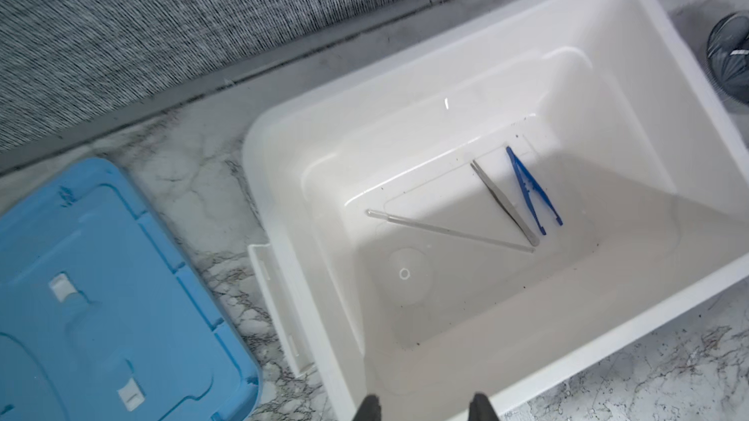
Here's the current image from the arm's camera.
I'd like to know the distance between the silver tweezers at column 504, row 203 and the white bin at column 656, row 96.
It comes to 17.4 centimeters.
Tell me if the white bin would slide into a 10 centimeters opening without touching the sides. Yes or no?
no
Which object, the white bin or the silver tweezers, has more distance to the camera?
Farther: the silver tweezers
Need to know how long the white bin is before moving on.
Best guess, 35.2 centimeters.
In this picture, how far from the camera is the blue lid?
36.7 centimeters or so.
